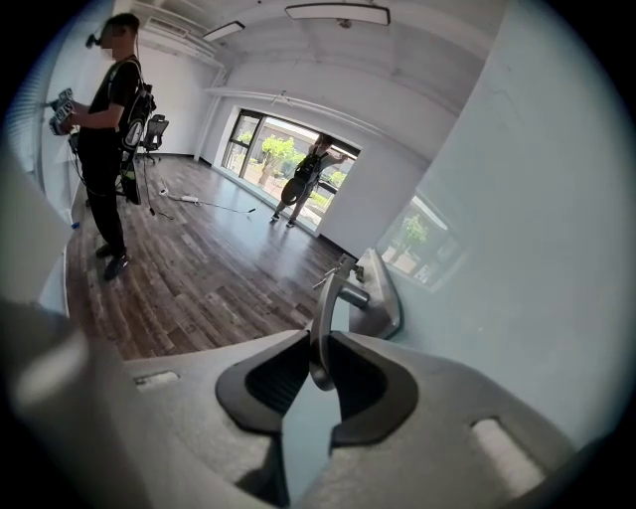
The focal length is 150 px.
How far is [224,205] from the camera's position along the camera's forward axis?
2.067m

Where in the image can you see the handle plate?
(386, 294)

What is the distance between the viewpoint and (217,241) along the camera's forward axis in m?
1.457

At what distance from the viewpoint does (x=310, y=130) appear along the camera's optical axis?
245.9cm

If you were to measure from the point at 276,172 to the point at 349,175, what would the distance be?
1655 mm

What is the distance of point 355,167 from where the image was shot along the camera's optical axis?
2.193 metres

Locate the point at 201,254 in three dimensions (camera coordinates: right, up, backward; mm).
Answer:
(-1147, 12, -1225)

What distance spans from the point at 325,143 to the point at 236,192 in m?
1.898

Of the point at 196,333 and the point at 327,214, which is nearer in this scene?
the point at 196,333

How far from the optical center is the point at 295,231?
8.350 feet

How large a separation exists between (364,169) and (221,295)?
98.44 inches

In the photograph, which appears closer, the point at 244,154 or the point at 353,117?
the point at 353,117

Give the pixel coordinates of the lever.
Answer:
[326,308]

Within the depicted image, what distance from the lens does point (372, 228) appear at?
7.587 feet

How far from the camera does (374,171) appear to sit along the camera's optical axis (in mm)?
2103

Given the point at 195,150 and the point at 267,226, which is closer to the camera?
the point at 267,226

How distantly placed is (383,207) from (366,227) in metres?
0.410

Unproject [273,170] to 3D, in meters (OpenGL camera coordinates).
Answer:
(-1.024, 1.852, -2.955)

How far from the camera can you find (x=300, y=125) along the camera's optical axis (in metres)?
2.459
